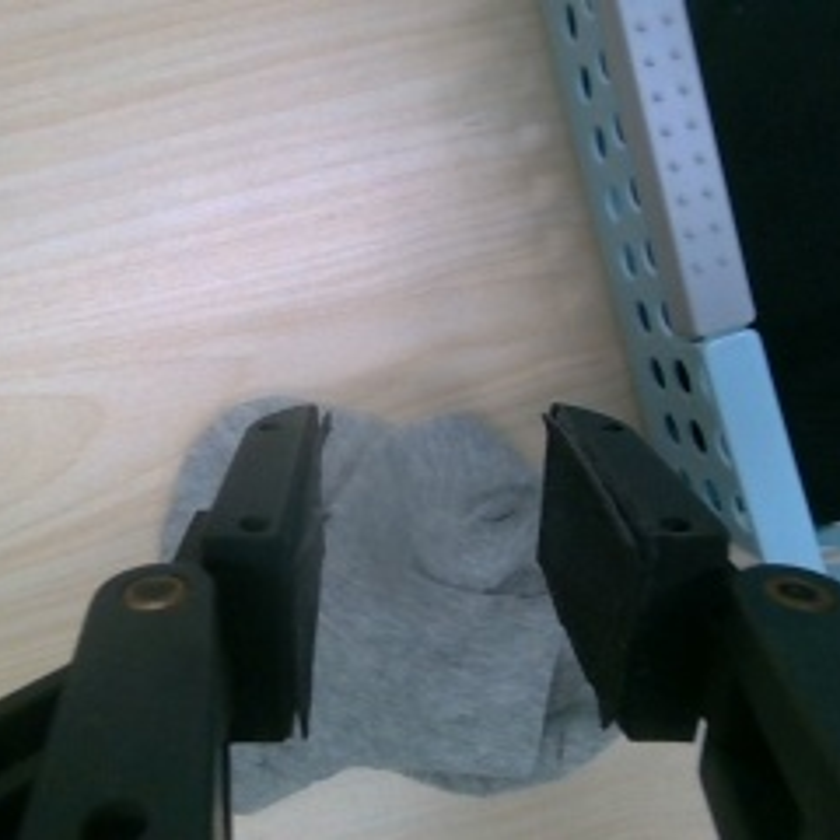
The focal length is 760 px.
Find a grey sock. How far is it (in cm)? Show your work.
Location: (442, 593)
Endpoints: (394, 426), (425, 782)
Span in pixels = √((425 − 394)² + (782 − 426)²) = 357 px
Actual span ≈ 10.5 cm
Distance from the camera = focal length × actual span ÷ span in pixels = 760 × 10.5 ÷ 357 = 22.4 cm
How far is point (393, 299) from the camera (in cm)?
21.2
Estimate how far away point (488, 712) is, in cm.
21.9
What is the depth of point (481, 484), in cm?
21.6
